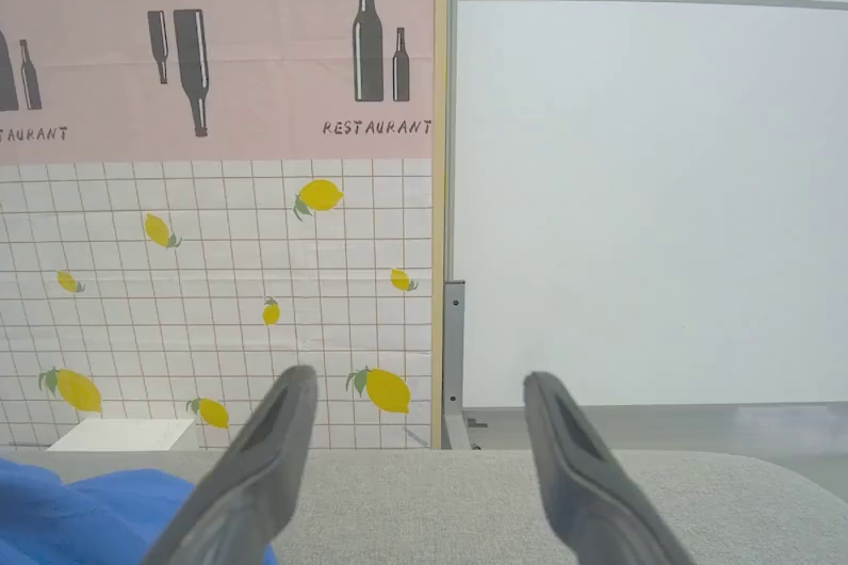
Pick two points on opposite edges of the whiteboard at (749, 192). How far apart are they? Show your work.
Real span ≈ 77.3 cm
Edges: (747, 402), (751, 7)
Span in pixels = √((751 - 747)² + (402 - 7)²) = 395 px
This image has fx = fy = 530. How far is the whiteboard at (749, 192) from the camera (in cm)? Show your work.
Depth = focal length × real span / span in pixels = 530 × 77.3 / 395 = 103.7 cm
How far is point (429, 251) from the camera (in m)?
0.892
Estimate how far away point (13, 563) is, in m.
0.169
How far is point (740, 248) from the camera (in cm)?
103.5
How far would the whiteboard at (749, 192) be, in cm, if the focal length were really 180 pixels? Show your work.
Depth = focal length × real span / span in pixels = 180 × 77.3 / 395 = 35.2 cm
